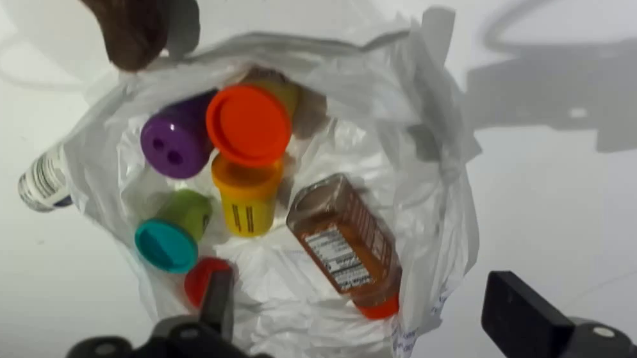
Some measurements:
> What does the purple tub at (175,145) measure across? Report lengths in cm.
approx. 4.3 cm
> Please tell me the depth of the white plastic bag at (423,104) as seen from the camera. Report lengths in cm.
approx. 26.3 cm
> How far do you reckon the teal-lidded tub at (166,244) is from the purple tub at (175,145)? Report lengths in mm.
approx. 102 mm
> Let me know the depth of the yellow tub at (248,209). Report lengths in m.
approx. 0.334 m
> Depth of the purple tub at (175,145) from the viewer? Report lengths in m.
approx. 0.296 m
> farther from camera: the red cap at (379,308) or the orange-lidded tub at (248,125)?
the red cap
